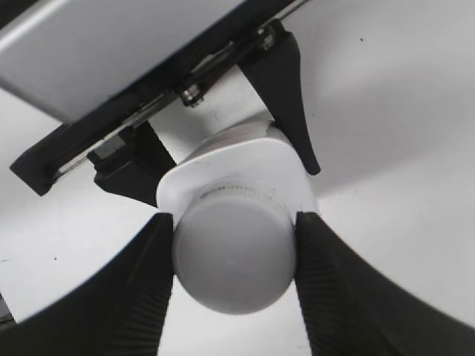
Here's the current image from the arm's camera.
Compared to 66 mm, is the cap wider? No
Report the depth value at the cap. Approximately 98 mm
